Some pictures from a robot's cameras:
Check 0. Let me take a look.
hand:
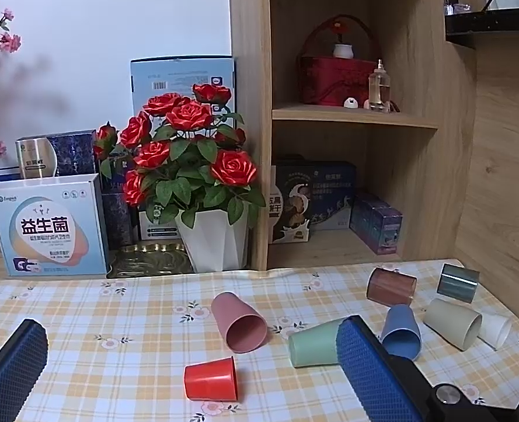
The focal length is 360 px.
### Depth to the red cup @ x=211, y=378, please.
0.425 metres

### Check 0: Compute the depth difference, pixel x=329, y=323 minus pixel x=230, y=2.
-0.351 metres

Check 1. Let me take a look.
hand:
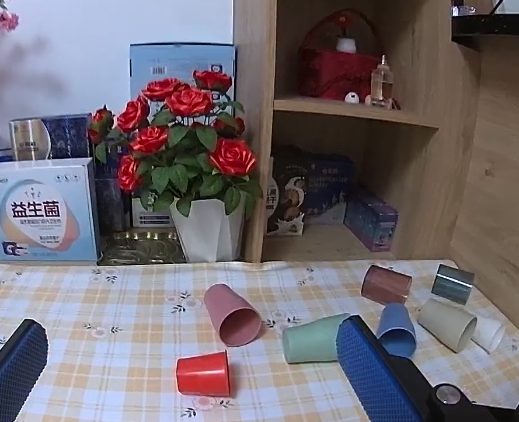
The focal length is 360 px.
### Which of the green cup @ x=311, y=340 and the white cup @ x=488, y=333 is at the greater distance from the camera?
the white cup

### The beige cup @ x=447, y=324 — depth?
0.554 metres

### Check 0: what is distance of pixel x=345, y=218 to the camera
1.094 metres

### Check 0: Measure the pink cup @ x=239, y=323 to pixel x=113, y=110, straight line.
0.699 metres

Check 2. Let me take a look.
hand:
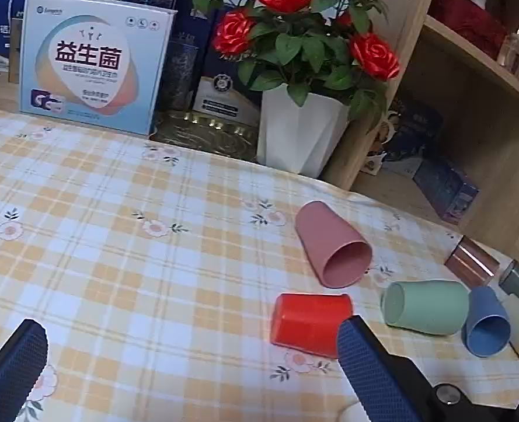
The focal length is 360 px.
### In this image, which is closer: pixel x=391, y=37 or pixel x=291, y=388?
pixel x=291, y=388

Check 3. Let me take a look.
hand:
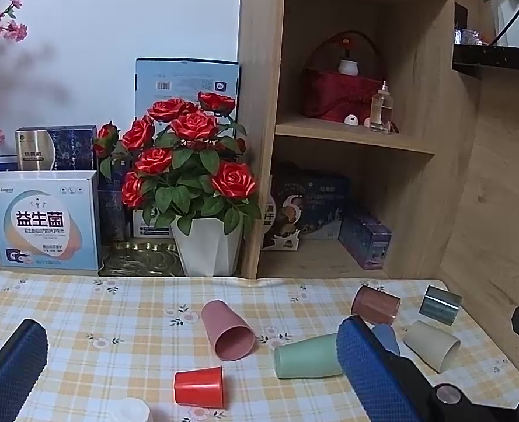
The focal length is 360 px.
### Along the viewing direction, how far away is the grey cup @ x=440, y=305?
0.721 metres

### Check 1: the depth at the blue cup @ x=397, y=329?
0.553 metres

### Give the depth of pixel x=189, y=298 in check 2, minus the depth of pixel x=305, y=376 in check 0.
-0.162 metres

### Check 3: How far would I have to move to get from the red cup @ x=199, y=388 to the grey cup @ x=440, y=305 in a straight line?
0.566 metres

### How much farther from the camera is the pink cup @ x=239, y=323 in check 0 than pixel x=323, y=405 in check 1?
0.143 metres

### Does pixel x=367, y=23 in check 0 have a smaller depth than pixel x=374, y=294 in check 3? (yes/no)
no

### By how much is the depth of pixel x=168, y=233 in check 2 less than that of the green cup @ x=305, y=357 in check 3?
0.122 metres

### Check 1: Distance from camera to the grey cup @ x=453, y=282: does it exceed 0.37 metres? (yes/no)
yes

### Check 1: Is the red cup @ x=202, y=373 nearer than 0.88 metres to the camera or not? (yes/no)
yes

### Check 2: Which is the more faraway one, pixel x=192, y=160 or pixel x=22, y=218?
pixel x=192, y=160

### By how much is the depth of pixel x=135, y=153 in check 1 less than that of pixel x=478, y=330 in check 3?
0.129 metres

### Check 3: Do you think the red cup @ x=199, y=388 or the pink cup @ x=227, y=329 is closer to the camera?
the red cup

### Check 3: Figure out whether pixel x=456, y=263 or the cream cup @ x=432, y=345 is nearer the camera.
the cream cup @ x=432, y=345

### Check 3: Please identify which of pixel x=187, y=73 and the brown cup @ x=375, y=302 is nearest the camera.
the brown cup @ x=375, y=302

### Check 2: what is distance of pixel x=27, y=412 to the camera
0.189 metres

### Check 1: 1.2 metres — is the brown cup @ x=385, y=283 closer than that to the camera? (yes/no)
yes

